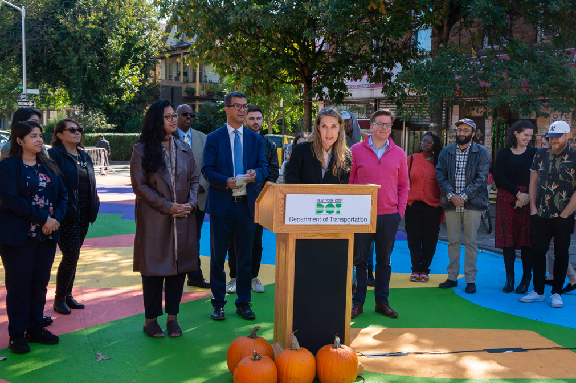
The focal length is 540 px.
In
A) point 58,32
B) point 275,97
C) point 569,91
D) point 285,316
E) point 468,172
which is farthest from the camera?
point 58,32

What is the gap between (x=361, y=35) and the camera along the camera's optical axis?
39.7ft

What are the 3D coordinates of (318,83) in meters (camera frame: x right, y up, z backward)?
(0.78, 2.79, -14.05)

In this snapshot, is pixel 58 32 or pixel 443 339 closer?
pixel 443 339

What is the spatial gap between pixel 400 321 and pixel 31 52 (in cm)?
3331

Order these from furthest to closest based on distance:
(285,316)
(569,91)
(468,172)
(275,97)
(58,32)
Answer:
(58,32) → (275,97) → (569,91) → (468,172) → (285,316)

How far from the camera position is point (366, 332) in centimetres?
502

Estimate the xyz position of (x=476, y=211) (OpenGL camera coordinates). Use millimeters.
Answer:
(2280, -245, -6552)

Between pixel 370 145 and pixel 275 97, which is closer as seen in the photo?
pixel 370 145

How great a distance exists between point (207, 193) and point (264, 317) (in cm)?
145

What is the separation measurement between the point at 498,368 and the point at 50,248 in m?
3.79

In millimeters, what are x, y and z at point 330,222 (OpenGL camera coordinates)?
(306, -223, -3892)

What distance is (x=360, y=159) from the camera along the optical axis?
217 inches

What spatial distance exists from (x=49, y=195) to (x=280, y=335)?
2.29 meters

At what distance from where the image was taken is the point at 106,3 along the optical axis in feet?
109

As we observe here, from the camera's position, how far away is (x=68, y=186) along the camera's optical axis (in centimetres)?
516

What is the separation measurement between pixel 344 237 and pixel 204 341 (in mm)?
1632

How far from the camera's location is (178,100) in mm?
10979

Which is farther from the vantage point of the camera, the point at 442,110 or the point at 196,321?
the point at 442,110

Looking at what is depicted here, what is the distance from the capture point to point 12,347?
14.2 ft

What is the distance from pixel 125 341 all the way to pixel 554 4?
9.44m

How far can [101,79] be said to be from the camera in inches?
1328

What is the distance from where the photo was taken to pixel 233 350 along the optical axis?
3.85 meters
